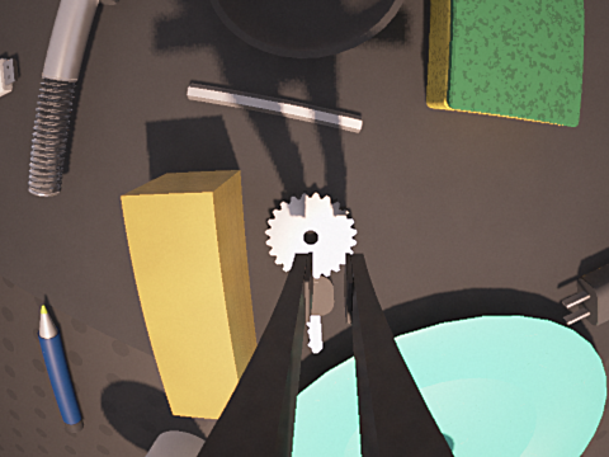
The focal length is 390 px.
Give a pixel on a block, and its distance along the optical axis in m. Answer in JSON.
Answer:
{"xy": [193, 284], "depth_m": 0.151}

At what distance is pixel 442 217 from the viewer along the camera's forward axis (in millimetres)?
185

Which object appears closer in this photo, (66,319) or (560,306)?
(560,306)

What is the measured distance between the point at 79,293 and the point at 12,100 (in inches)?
4.98

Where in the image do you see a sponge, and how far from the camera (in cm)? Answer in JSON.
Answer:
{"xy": [508, 59], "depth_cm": 12.4}

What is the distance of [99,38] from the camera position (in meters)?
0.165

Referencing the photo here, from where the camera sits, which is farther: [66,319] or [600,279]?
[66,319]

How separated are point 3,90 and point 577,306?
0.373 metres

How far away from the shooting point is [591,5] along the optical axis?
0.142 meters

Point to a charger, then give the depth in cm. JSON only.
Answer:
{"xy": [608, 291], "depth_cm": 16.8}

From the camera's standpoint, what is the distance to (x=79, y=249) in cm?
20.3

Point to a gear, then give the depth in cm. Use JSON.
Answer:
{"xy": [317, 220], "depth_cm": 18.2}

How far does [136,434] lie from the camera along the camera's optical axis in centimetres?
25.3

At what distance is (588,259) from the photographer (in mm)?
187

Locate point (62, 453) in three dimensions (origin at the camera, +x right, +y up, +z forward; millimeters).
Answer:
(-237, -215, 277)

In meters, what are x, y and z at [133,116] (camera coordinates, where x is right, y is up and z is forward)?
(-0.087, 0.057, 0.177)

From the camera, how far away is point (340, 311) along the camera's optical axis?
0.205 m

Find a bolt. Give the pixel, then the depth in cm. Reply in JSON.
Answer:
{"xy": [58, 93], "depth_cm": 15.2}

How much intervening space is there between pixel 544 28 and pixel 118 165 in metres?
0.210

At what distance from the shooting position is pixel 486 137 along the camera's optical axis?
6.73 inches

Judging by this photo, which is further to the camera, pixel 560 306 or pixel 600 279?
pixel 560 306

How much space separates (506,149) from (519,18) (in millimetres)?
71

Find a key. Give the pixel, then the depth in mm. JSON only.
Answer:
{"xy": [320, 307], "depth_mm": 200}
